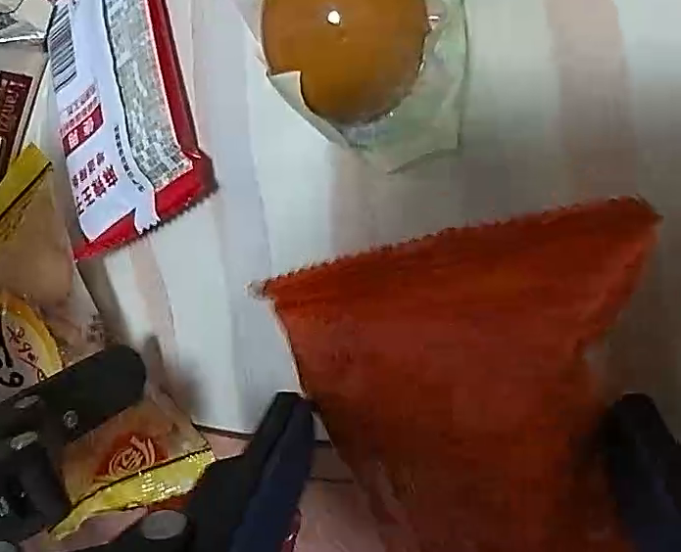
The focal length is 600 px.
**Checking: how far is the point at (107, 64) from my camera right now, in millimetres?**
196mm

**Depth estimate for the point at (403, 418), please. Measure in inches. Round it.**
5in

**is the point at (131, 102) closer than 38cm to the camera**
yes

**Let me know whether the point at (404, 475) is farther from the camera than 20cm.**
no

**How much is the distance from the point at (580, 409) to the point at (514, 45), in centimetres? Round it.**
8cm

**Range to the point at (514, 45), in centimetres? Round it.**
12cm

